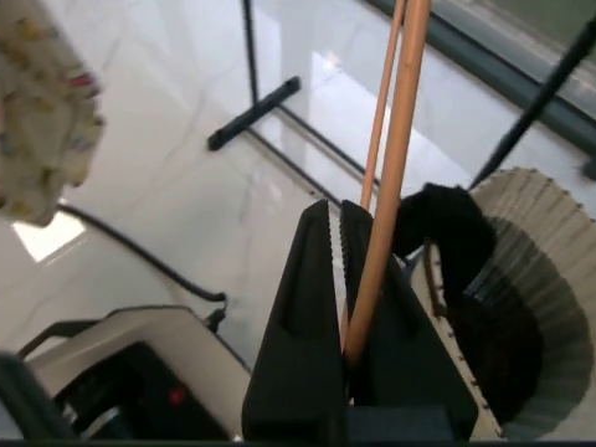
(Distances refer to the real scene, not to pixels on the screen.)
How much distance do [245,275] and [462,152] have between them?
0.810 m

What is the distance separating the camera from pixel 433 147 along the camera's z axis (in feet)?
4.341

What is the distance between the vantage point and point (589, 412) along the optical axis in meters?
0.658

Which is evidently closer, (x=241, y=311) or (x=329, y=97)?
(x=241, y=311)

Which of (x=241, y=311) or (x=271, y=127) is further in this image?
(x=271, y=127)

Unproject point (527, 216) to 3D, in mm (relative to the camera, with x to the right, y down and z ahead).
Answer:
(484, -15, 838)

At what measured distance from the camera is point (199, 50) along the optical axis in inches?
57.77

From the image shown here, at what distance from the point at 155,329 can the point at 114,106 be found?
86.6cm

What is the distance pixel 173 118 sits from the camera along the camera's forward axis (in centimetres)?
133.6

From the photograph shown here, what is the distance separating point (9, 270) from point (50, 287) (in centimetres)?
13.1

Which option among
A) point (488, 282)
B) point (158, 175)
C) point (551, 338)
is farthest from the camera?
point (158, 175)

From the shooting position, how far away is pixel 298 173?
126.3cm

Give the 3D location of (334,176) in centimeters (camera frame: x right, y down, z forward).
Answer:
(11.7, -14.7, 126.7)

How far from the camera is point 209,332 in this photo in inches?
32.04

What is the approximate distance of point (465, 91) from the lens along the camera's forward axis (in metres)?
1.421

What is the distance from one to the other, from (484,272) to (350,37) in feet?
3.343

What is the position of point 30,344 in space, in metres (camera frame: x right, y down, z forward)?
(-0.547, 0.248, 0.813)

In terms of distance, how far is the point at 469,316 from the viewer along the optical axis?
1.047m

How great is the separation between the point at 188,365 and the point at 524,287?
76.7cm

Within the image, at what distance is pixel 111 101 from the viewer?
1.343 metres

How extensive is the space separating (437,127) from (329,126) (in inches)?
14.48

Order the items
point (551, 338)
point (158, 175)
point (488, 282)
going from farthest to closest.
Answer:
point (158, 175), point (488, 282), point (551, 338)
